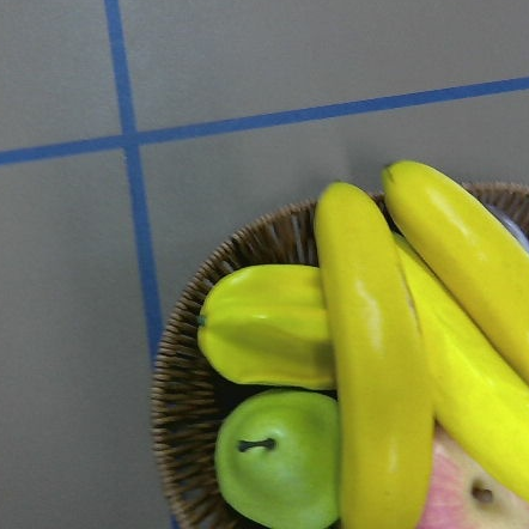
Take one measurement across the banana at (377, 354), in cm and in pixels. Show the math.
Actual size ≈ 3.9 cm
Endpoints: (336, 358), (424, 350)
Size in pixels = √((424 - 336)² + (358 - 350)²) = 88 px
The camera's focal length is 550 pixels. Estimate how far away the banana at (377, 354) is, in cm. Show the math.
Depth = focal length · actual size / size in pixels = 550 · 3.9 / 88 = 24.4 cm
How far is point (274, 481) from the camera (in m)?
0.25
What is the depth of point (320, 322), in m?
0.28
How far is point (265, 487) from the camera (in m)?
0.25
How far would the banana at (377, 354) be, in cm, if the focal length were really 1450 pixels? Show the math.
Depth = focal length · actual size / size in pixels = 1450 · 3.9 / 88 = 64.3 cm
